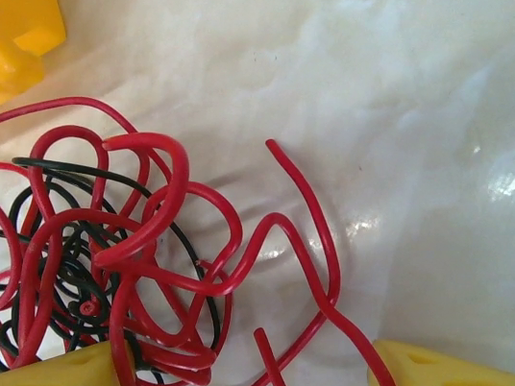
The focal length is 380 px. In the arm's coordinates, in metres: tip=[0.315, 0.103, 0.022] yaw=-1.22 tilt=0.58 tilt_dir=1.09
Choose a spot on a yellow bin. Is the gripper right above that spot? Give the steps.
Yellow bin: pixel (1, 25)
Where the gripper would land: (268, 344)
Error right in the picture ≈ -0.060 m
Error up in the picture ≈ 0.085 m
Picture right, in the arm's axes = (cos(yaw), sin(yaw)) = (cos(-1.22), sin(-1.22)) = (0.344, -0.939)
Picture up, in the arm's axes = (-sin(yaw), cos(yaw)) = (0.939, 0.344)
Move = error right · picture right + error up · picture up = -0.060 · (0.344, -0.939) + 0.085 · (0.939, 0.344) = (0.059, 0.086) m
Goal = tip + move = (0.315, 0.103) + (0.059, 0.086) = (0.374, 0.189) m
Distance to move = √(0.059² + 0.086²) = 0.104 m
Lined up (within 0.02 m)? 0.104 ≥ 0.02, so no
